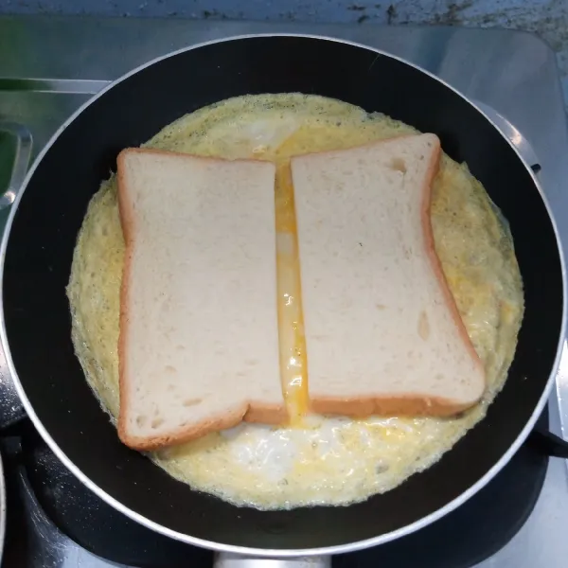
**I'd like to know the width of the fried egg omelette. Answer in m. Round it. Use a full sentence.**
The breadth of the fried egg omelette is about 0.19 m.

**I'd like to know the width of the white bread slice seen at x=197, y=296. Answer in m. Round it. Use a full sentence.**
The breadth of the white bread slice seen at x=197, y=296 is about 0.07 m.

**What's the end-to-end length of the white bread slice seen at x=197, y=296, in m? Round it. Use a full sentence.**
The maximum extent of the white bread slice seen at x=197, y=296 is roughly 0.12 m.

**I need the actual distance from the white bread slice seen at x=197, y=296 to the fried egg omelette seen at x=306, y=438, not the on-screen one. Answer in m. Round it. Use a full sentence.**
As the crow flies, the white bread slice seen at x=197, y=296 to the fried egg omelette seen at x=306, y=438 is 0.08 m.

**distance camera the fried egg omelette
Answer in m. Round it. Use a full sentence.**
The camera is separated from the fried egg omelette by 0.41 m.

